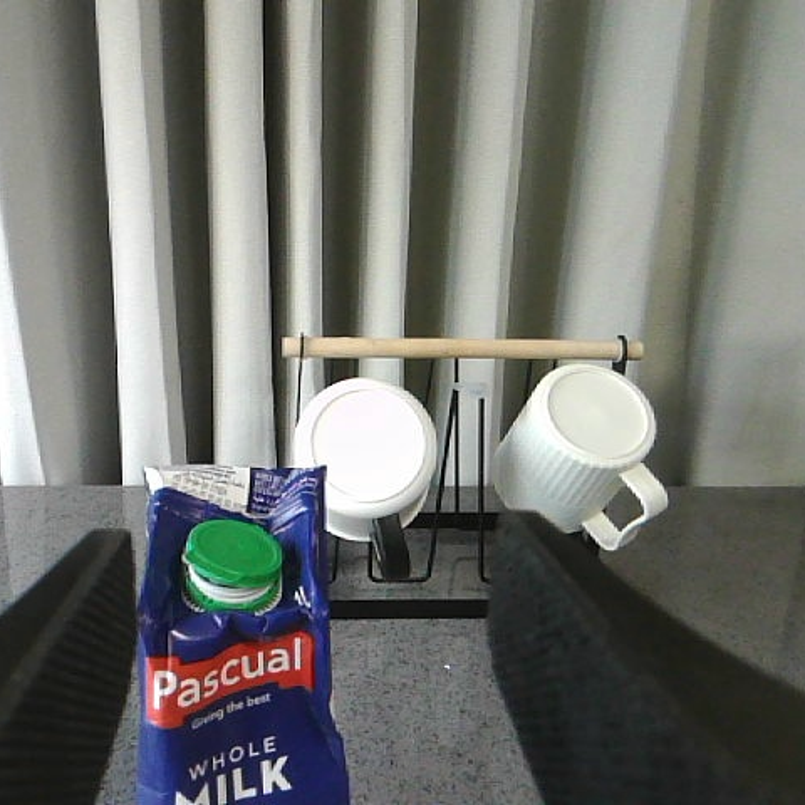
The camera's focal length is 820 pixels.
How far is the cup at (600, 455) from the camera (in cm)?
47.9
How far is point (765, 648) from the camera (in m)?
0.53
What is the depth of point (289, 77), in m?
0.63
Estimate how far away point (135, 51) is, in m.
0.61
